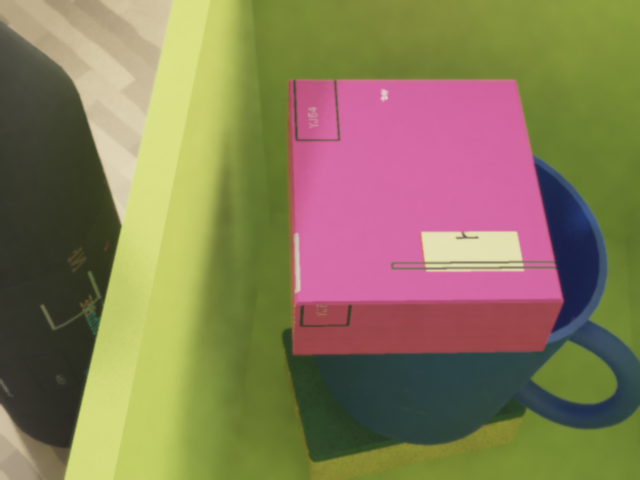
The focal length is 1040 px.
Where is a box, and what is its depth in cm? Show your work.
Location: (415, 219)
Edges: (289, 217), (543, 214)
Size in the image = sqrt((543 - 289)**2 + (217 - 214)**2) = 254 px
Physical size ~ 7.8 cm
Distance = focal length * physical size / size in the image = 1040 * 7.8 / 254 = 31.9 cm
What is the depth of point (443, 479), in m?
0.455
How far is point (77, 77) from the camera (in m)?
0.575
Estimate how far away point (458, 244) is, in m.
0.311
